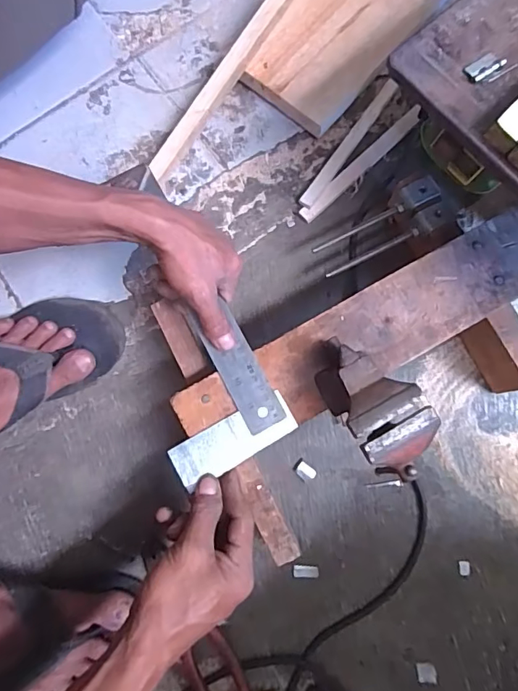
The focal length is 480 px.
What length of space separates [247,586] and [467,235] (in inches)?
14.57

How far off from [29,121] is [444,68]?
499 millimetres

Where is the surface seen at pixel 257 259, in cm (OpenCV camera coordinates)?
(-0.2, -11.5, 57.4)

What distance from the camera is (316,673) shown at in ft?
1.699

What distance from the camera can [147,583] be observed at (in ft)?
1.233

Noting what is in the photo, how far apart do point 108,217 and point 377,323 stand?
0.846ft

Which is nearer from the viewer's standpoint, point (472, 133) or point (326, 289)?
point (472, 133)

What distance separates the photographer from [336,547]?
53.5 centimetres

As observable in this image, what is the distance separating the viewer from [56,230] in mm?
362

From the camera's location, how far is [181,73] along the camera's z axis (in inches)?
22.95

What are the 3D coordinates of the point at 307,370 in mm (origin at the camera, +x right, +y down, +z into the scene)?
(45, 16, 444)

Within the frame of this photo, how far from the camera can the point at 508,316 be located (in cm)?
48.1

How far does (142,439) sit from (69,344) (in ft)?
0.446

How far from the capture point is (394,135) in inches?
22.49

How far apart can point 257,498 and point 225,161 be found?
1.287 ft

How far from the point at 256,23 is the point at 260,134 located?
12.3 cm

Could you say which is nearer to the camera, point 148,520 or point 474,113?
point 474,113

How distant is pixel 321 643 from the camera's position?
20.60 inches

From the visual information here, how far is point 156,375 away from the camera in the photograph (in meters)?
0.560

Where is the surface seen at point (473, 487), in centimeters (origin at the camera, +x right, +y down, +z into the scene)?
(23.3, 14.5, 53.9)
